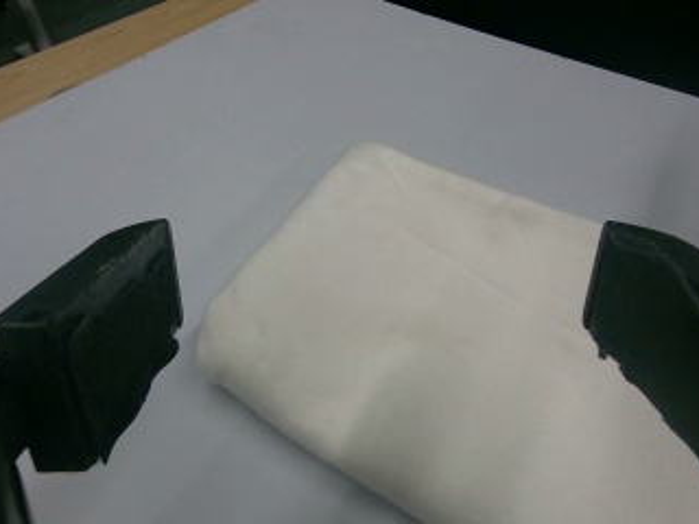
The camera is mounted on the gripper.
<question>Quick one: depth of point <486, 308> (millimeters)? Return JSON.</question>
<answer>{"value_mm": 186}</answer>
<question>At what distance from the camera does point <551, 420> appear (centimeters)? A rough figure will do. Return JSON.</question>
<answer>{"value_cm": 16}</answer>
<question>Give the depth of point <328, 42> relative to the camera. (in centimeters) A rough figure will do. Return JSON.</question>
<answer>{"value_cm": 36}</answer>
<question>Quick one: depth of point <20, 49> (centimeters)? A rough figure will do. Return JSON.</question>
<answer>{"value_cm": 156}</answer>
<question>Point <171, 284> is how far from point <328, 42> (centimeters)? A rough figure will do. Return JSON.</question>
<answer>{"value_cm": 32}</answer>
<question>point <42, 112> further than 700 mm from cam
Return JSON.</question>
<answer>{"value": false}</answer>
